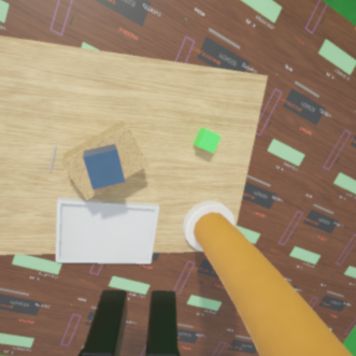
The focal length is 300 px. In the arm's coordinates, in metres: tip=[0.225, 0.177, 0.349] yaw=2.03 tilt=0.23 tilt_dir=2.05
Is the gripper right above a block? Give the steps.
Block: pixel (103, 166)
Going straight down, the gripper lands at: (106, 162)
Offset right in the image ~ -0.004 m
Offset up in the image ~ -0.004 m
Image right, in the arm's axes = (cos(yaw), sin(yaw)) = (cos(2.03), sin(2.03)) = (-0.443, 0.896)
Image up, in the arm's axes = (-sin(yaw), cos(yaw)) = (-0.896, -0.443)
Move = offset right * image right + offset up * image up = -0.004 * (-0.443, 0.896) + (-0.004) * (-0.896, -0.443) = (0.005, -0.002) m
Target = tip + move = (0.225, 0.177) + (0.005, -0.002) = (0.230, 0.175) m
Distance to move = sqrt(0.005**2 + (-0.002)**2) = 0.005 m
Lined up (within 0.02 m)? 0.005 < 0.02, so yes
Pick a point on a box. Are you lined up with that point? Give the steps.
Box: pixel (115, 138)
Going straight down, the gripper lands at: (106, 162)
Offset right in the image ~ 0.014 m
Offset up in the image ~ 0.021 m
Image right, in the arm's axes = (cos(yaw), sin(yaw)) = (cos(2.03), sin(2.03)) = (-0.443, 0.896)
Image up, in the arm's axes = (-sin(yaw), cos(yaw)) = (-0.896, -0.443)
Move = offset right * image right + offset up * image up = 0.014 * (-0.443, 0.896) + 0.021 * (-0.896, -0.443) = (-0.025, 0.003) m
Target = tip + move = (0.225, 0.177) + (-0.025, 0.003) = (0.200, 0.180) m
Distance to move = sqrt((-0.025)**2 + 0.003**2) = 0.025 m
Lined up (within 0.02 m)? 0.025 >= 0.02, so no
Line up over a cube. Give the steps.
Cube: pixel (207, 140)
Going straight down, the gripper lands at: (106, 162)
Offset right in the image ~ 0.151 m
Offset up in the image ~ 0.010 m
Image right, in the arm's axes = (cos(yaw), sin(yaw)) = (cos(2.03), sin(2.03)) = (-0.443, 0.896)
Image up, in the arm's axes = (-sin(yaw), cos(yaw)) = (-0.896, -0.443)
Move = offset right * image right + offset up * image up = 0.151 * (-0.443, 0.896) + 0.010 * (-0.896, -0.443) = (-0.076, 0.131) m
Target = tip + move = (0.225, 0.177) + (-0.076, 0.131) = (0.149, 0.308) m
Distance to move = sqrt((-0.076)**2 + 0.131**2) = 0.151 m
Lined up to begin with (within 0.02 m)? 0.151 >= 0.02, so no
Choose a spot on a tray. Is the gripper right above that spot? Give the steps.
Tray: pixel (104, 230)
Going straight down, the gripper lands at: (106, 162)
Offset right in the image ~ -0.007 m
Offset up in the image ~ -0.135 m
Image right, in the arm's axes = (cos(yaw), sin(yaw)) = (cos(2.03), sin(2.03)) = (-0.443, 0.896)
Image up, in the arm's axes = (-sin(yaw), cos(yaw)) = (-0.896, -0.443)
Move = offset right * image right + offset up * image up = -0.007 * (-0.443, 0.896) + (-0.135) * (-0.896, -0.443) = (0.124, 0.054) m
Target = tip + move = (0.225, 0.177) + (0.124, 0.054) = (0.349, 0.231) m
Distance to move = sqrt(0.124**2 + 0.054**2) = 0.135 m
Lined up (within 0.02 m)? 0.135 >= 0.02, so no
